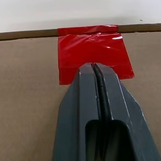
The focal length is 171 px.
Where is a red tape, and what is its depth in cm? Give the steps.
Pixel: (94, 50)
Endpoints: (58, 56), (126, 50)
Span in the image = √((126 − 58)² + (56 − 50)²) = 68 px
Physical span ≈ 4.7 cm
Depth = focal length × physical span ÷ span in the image = 171 × 4.7 ÷ 68 = 11.8 cm
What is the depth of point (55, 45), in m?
0.117
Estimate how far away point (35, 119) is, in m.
0.089
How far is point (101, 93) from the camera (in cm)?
6.7
